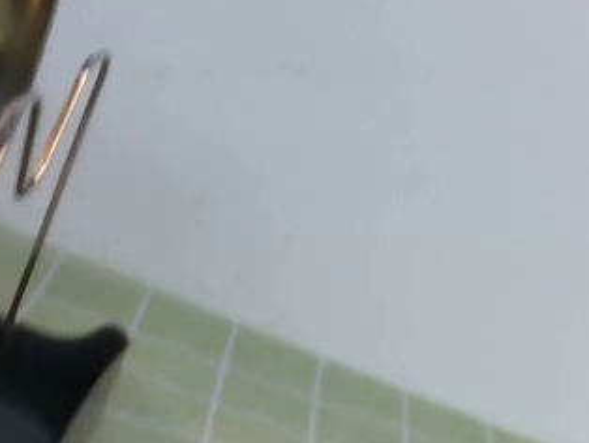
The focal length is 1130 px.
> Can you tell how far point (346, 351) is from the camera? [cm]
60.5
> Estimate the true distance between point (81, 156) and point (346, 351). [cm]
17.0
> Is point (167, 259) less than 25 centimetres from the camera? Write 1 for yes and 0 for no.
0
